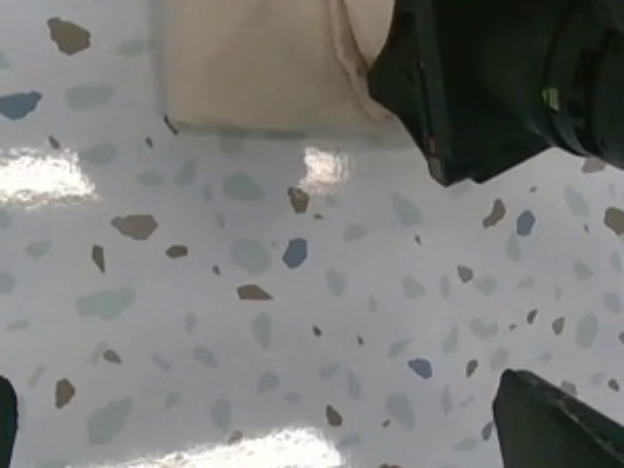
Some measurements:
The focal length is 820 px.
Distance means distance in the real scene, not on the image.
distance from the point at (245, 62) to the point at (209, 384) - 14.8 centimeters.
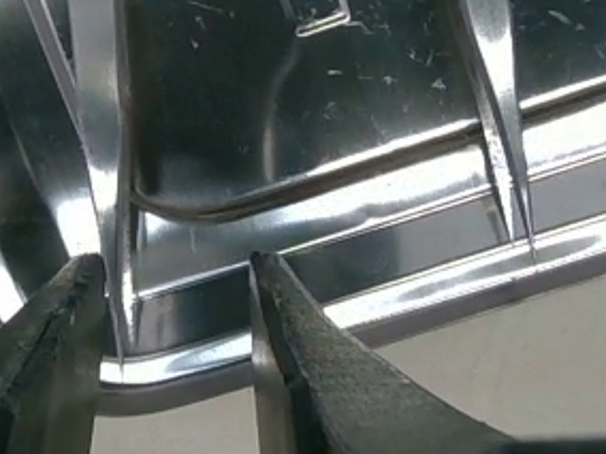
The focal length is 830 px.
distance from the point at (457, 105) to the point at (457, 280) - 4.0 centimeters.
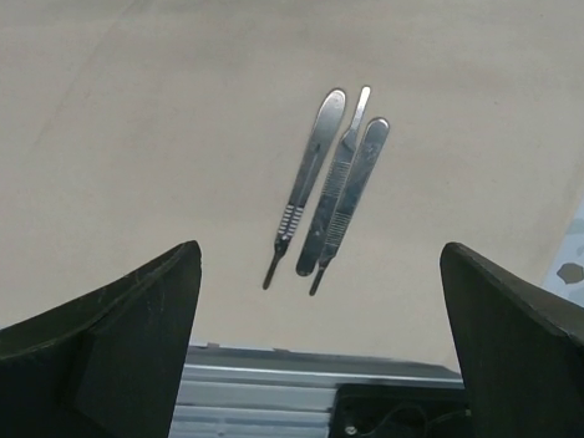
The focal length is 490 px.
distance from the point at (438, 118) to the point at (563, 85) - 6.3 centimeters.
